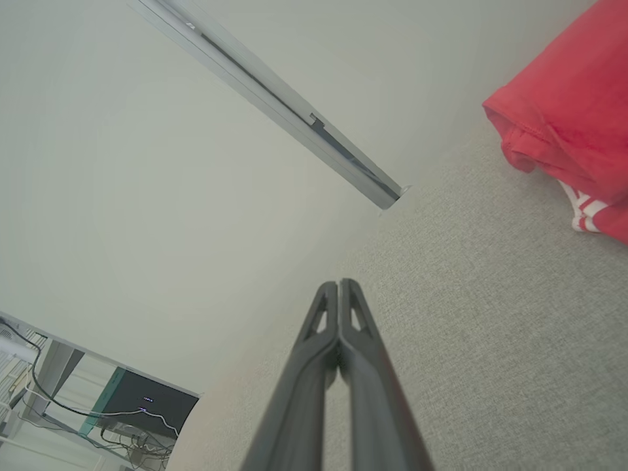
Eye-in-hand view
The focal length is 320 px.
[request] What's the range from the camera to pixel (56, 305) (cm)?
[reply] 96.6 centimetres
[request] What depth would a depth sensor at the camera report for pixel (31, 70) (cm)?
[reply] 66.9 centimetres
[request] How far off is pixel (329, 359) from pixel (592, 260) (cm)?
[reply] 18.8 centimetres
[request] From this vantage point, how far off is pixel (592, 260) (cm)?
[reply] 17.5 centimetres
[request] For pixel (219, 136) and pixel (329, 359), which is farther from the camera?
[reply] pixel (219, 136)
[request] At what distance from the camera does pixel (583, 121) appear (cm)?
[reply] 17.9 centimetres
